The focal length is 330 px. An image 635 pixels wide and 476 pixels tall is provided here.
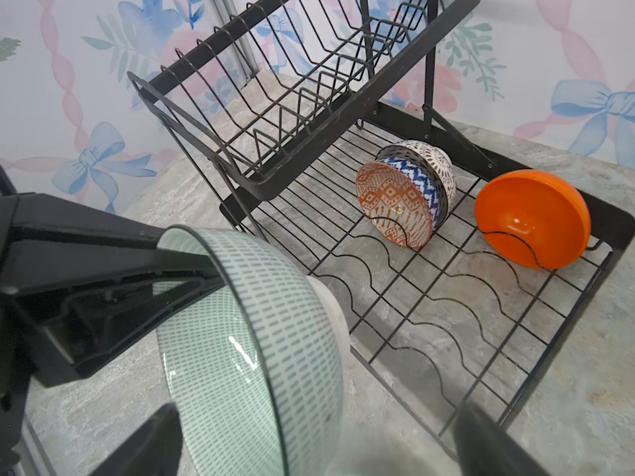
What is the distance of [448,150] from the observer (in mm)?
445

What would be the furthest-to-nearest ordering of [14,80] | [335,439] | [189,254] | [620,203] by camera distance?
[14,80]
[620,203]
[189,254]
[335,439]

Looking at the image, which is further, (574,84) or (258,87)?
(258,87)

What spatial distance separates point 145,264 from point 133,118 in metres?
0.643

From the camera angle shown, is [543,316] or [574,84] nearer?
[543,316]

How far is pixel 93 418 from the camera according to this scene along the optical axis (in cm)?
43.3

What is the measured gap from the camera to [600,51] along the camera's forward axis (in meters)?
0.364

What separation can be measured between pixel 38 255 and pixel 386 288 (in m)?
0.355

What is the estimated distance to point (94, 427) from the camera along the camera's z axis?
426 mm

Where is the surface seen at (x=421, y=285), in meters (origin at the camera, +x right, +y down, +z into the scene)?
(0.130, 0.057, 0.410)

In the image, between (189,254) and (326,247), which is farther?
(326,247)

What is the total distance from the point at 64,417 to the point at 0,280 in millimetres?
465

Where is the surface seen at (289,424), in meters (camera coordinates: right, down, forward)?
(-0.007, 0.045, 0.085)

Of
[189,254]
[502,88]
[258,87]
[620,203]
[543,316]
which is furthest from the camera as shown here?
[258,87]

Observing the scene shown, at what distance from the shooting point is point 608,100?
0.392m

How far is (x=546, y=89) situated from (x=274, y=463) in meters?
0.507

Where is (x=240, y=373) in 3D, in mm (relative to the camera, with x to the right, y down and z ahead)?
(-40, 65, 168)

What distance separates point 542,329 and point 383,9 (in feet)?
1.495

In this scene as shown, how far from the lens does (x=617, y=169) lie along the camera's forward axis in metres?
0.423

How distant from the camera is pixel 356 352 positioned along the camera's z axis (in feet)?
1.273

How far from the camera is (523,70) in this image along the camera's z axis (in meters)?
0.425

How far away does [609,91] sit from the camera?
38.4cm

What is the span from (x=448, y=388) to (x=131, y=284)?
0.334 m
